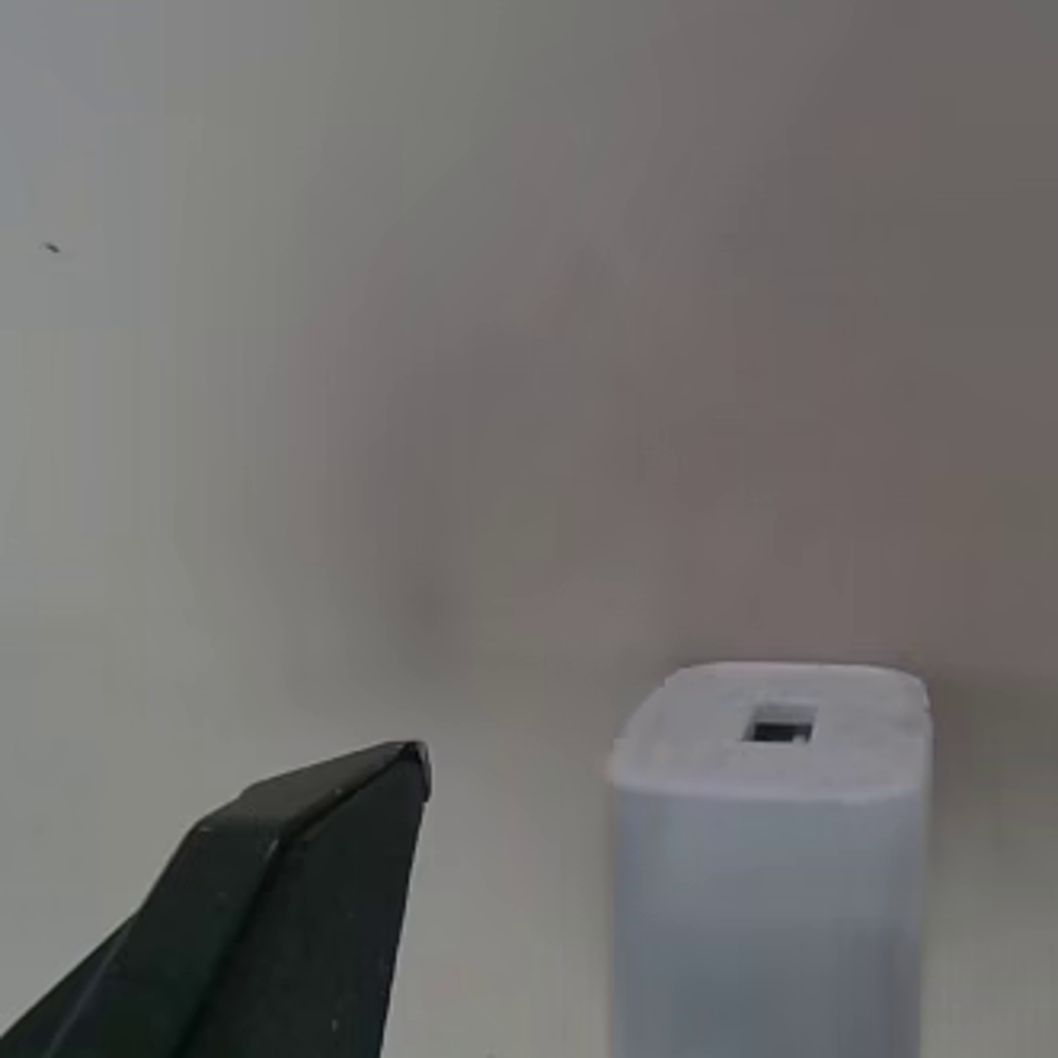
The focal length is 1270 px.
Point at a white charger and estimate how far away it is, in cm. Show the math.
Position in the image: (768, 784)
Edge pixels: (615, 1040), (918, 1040)
Size in the image = 918 - 615 = 303 px
Actual size ~ 2.4 cm
Depth = focal length * actual size / size in the image = 1270 * 2.4 / 303 = 10.1 cm
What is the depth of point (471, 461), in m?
0.115
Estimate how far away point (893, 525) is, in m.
0.113
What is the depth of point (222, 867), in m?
0.072
